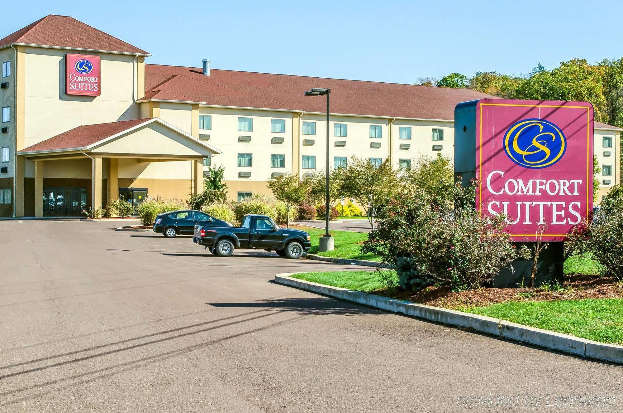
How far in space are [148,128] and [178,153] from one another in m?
2.82

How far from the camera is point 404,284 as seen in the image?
12844 millimetres

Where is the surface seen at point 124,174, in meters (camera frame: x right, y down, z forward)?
(-15.85, -2.73, 58.50)

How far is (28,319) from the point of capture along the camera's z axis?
11148 mm

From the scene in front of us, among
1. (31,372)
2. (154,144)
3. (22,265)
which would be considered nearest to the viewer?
(31,372)

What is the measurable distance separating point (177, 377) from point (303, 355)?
1761 millimetres

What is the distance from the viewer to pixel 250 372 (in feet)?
25.2

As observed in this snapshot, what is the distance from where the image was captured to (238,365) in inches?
316

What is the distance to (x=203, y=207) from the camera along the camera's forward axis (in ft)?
136

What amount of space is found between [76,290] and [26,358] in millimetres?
6720

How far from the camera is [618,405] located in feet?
21.2

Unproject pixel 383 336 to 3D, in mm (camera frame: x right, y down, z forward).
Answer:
(1025, 1857, 9859)

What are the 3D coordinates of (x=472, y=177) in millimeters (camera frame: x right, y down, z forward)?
(3022, -541, 12969)

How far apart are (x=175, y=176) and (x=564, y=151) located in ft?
164

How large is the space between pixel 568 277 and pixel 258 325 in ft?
22.4

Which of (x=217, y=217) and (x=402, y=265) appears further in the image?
(x=217, y=217)

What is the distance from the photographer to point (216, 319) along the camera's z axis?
11.2 meters

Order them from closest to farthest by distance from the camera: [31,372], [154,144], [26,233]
[31,372] < [26,233] < [154,144]

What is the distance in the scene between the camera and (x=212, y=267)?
21.1 m

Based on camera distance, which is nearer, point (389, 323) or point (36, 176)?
point (389, 323)

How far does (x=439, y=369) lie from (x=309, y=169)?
57.9 m

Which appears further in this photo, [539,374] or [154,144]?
[154,144]

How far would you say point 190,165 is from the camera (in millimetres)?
60531
